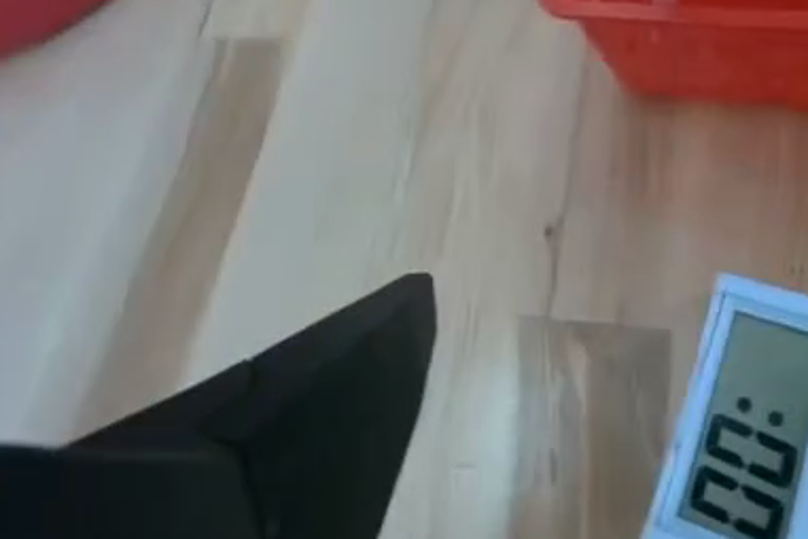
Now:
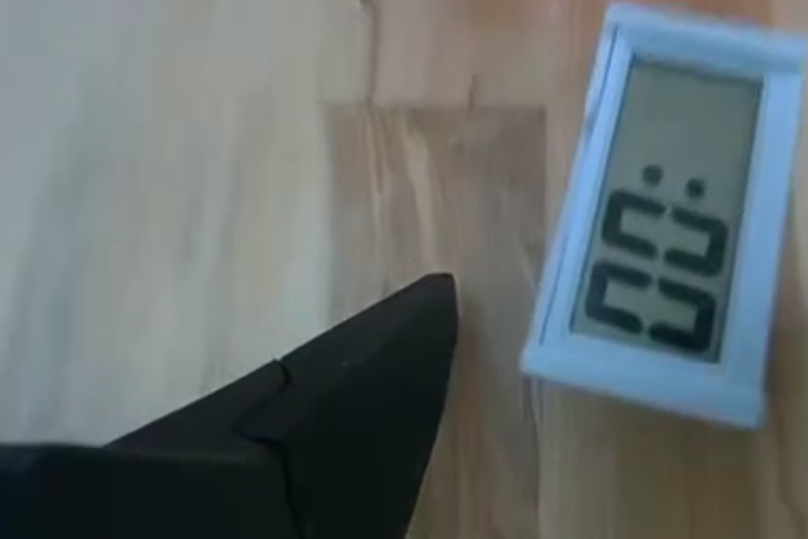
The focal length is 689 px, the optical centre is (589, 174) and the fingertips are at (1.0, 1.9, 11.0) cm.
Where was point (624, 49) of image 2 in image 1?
[729, 310]
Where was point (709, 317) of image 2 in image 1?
[778, 519]
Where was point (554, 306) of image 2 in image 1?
[668, 497]
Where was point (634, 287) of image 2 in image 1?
[725, 489]
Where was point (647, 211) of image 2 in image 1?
[739, 431]
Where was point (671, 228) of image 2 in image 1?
[755, 447]
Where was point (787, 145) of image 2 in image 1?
out of view
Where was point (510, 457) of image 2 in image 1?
out of view
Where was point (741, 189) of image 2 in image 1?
out of view
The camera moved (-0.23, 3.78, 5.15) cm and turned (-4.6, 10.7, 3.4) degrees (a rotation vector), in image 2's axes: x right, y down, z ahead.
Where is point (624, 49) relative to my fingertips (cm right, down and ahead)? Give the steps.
Same point in image 1: (729, 310)
Lens distortion: small
Without the rotation = (729, 310) rotated by (4.6, -10.7, -3.4) degrees = (603, 247)
Shift in y = 247 - 49 = 198 px
Pixels from centre = 247 - 174 = 73 px
Depth = (focal length × move down - pixels from centre × move ahead) / shift = (689 × 3.78 - 73 × 5.15) / 198 = (2604.42 - 375.95) / 198 = 2228.47 / 198 = 11.3 cm
Right of the camera = (x - centre x) × depth / focal length = (624 - 589) × 11.3 / 689 = 0.6 cm
Down from the camera = (y - centre y) × depth / focal length = (49 - 174) × 11.3 / 689 = -2.1 cm
From the fingertips = (right, down, depth) - fingertips = (0.6, -2.1, 11.3) - (1.0, 1.9, 11.0) = (-0.4, -4.0, 0.3) cm
Would the fingertips close on that exact spot? no
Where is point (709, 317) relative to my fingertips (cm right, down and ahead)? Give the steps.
Same point in image 1: (778, 519)
Lens distortion: small
Without the rotation = (778, 519) rotated by (4.6, -10.7, -3.4) degrees = (658, 435)
Shift in y = 435 - 317 = 118 px
Pixels from centre = 435 - 174 = 261 px
Depth = (focal length × move down - pixels from centre × move ahead) / shift = (689 × 3.78 - 261 × 5.15) / 118 = (2604.42 - 1344.15) / 118 = 1260.27 / 118 = 10.7 cm
Right of the camera = (x - centre x) × depth / focal length = (709 - 589) × 10.7 / 689 = 1.9 cm
Down from the camera = (y - centre y) × depth / focal length = (317 - 174) × 10.7 / 689 = 2.2 cm
From the fingertips = (right, down, depth) - fingertips = (1.9, 2.2, 10.7) - (1.0, 1.9, 11.0) = (0.9, 0.3, -0.3) cm
Would the fingertips close on that exact spot? yes
